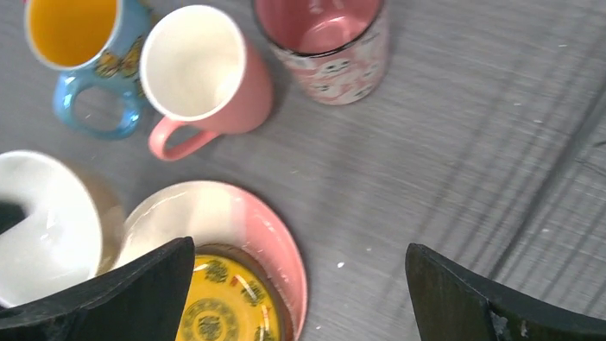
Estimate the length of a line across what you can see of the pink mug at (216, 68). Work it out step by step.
Physical size ≈ 8.6 cm
Endpoints: (147, 96), (257, 52)
Size in the image = √((257 - 147)² + (96 - 52)²) = 118 px
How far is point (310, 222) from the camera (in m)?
0.348
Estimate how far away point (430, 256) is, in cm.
12.3
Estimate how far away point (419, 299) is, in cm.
13.3
